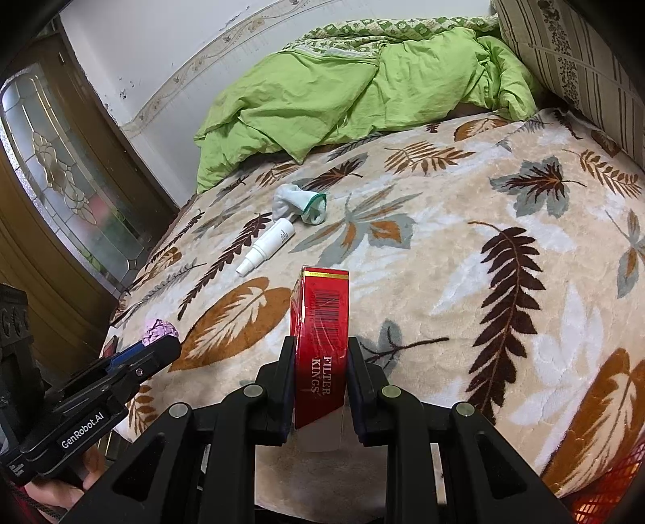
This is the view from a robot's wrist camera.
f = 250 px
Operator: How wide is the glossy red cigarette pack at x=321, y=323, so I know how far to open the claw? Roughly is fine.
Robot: 2cm
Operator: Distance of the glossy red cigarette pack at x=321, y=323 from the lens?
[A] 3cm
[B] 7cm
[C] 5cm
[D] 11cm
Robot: D
